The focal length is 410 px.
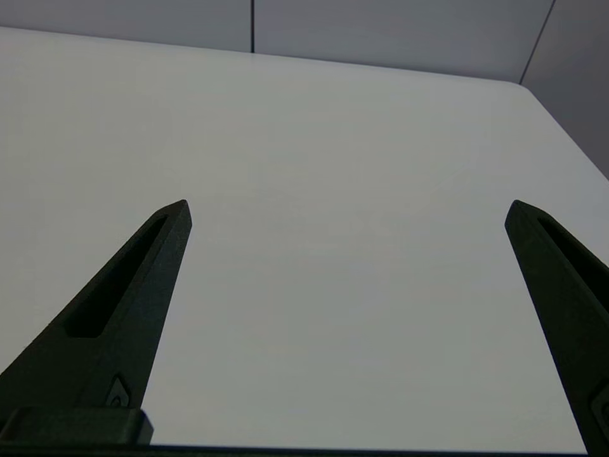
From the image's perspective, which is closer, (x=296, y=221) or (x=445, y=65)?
(x=296, y=221)

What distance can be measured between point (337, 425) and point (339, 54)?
537mm

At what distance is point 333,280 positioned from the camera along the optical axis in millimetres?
266

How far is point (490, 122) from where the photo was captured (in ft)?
1.60

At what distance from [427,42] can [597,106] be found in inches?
11.72

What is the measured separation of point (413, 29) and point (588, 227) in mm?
374

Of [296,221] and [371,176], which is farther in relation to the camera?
[371,176]

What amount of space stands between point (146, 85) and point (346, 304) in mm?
385

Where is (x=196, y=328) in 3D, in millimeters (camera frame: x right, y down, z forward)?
(-60, 56, 229)

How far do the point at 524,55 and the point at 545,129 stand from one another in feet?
0.55

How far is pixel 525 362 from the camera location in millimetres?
227

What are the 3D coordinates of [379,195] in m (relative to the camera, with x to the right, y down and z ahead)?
(0.064, -0.028, 0.347)

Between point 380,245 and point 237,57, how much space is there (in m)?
0.41

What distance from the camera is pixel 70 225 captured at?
0.29m

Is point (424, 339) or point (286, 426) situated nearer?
point (286, 426)

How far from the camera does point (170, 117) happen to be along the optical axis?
429mm

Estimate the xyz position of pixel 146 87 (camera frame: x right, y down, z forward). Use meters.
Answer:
(-0.186, -0.166, 0.484)

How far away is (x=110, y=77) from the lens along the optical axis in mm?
499

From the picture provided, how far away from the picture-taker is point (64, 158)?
35.3cm

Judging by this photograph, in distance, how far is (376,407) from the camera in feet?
0.66

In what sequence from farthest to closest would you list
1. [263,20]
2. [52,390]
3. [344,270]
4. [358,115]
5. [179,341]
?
[263,20], [358,115], [344,270], [179,341], [52,390]

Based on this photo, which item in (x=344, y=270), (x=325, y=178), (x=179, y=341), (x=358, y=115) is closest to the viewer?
(x=179, y=341)

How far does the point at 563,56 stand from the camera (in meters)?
0.59
